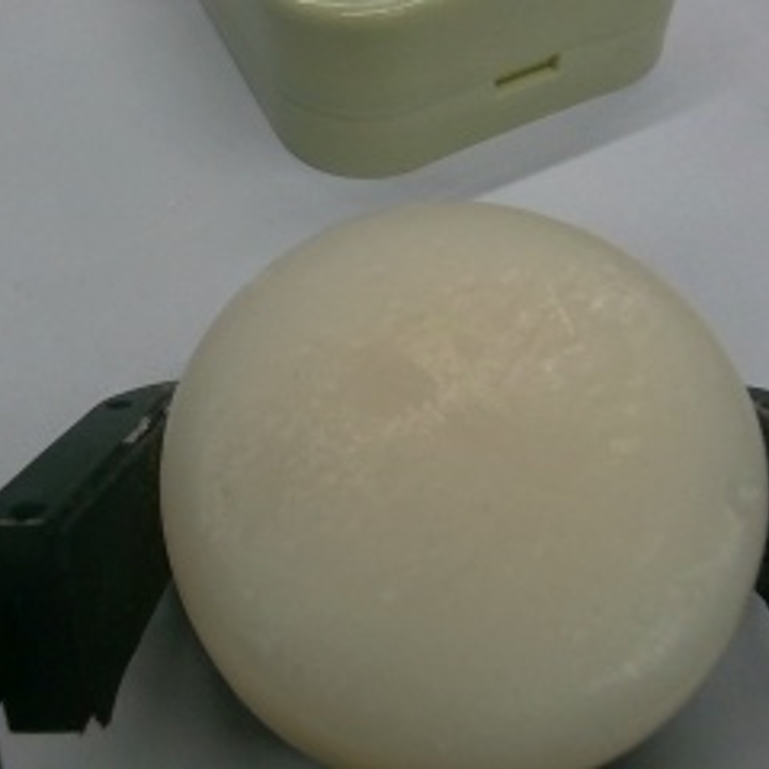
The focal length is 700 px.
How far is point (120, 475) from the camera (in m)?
0.072
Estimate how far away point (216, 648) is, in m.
0.065
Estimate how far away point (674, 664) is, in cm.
6.1
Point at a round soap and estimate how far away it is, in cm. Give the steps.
Pixel: (466, 459)
Edge pixels: (161, 487), (767, 487)
Apparent size = 767 − 161 = 606 px
Actual size ≈ 6.0 cm
Distance = focal length × actual size / apparent size = 700 × 6.0 / 606 = 6.9 cm
